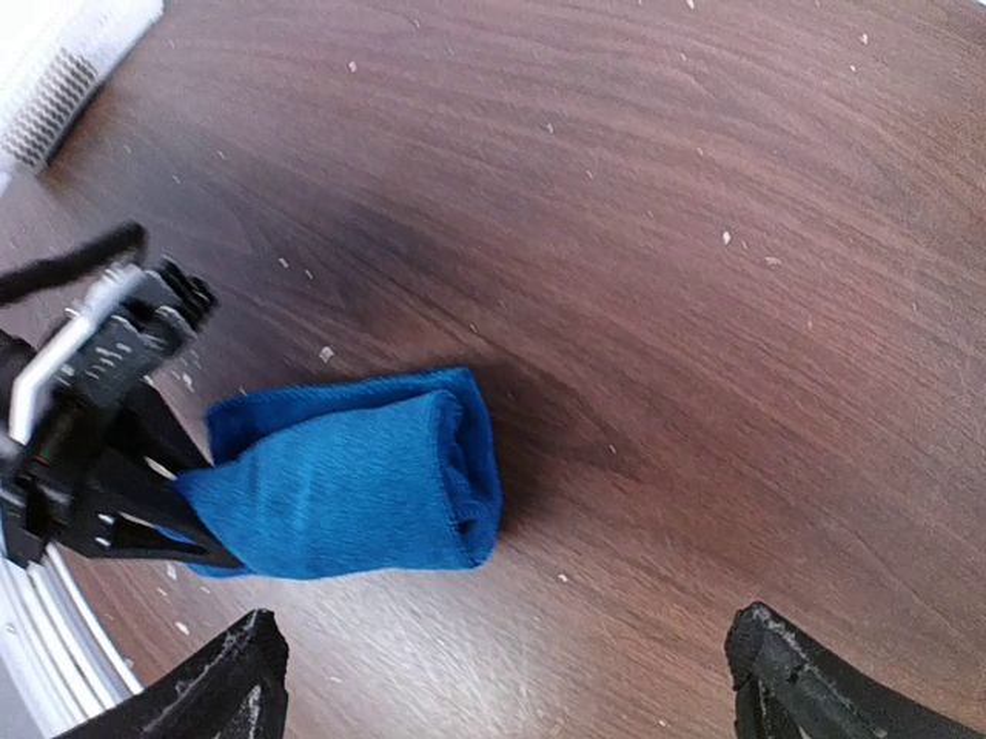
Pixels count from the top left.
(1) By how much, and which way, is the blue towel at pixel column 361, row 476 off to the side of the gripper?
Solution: 4.8 cm to the left.
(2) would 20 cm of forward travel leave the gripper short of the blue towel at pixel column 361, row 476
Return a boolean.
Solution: False
